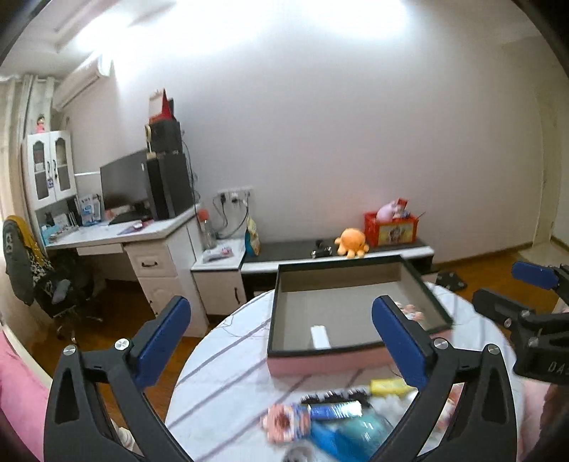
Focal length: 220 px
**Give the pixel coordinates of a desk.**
(142, 235)

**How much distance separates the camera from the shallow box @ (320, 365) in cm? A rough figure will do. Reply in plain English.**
From the lens, the shallow box @ (320, 365) is about 25 cm away.

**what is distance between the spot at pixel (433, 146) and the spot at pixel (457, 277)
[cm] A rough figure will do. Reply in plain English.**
The Euclidean distance from the spot at pixel (433, 146) to the spot at pixel (457, 277) measures 106 cm.

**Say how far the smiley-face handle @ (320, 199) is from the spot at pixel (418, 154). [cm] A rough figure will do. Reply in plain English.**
I can't find the smiley-face handle in this picture.

